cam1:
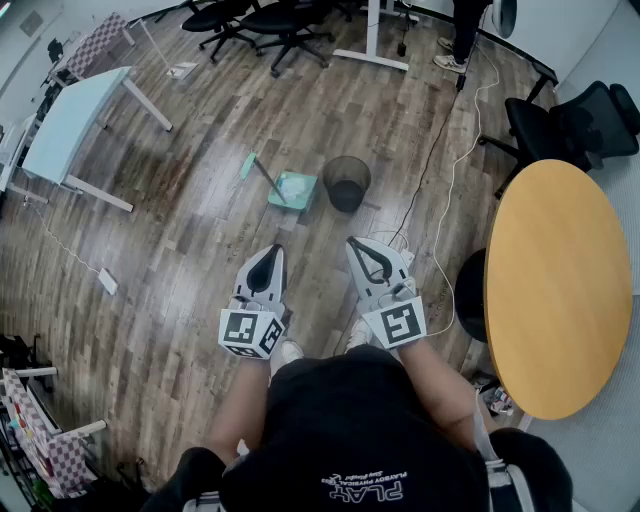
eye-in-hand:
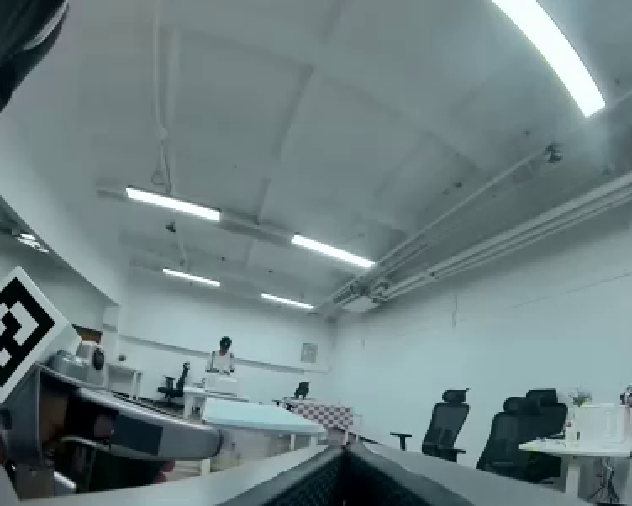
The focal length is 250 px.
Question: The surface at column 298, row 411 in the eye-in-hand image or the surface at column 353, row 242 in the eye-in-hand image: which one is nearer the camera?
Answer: surface at column 298, row 411 in the eye-in-hand image

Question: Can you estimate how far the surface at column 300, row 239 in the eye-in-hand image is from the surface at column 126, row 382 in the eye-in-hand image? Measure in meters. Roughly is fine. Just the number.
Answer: 5.1

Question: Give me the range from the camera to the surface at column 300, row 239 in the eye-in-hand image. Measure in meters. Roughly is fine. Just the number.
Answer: 3.3

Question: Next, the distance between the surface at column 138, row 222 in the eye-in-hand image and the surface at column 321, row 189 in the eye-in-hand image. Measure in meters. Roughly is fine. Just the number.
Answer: 3.6

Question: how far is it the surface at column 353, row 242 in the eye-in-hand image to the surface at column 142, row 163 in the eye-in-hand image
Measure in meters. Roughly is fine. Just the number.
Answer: 3.6

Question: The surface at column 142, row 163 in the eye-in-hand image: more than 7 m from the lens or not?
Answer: No

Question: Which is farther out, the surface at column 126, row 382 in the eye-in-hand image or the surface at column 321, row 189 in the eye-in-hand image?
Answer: surface at column 126, row 382 in the eye-in-hand image

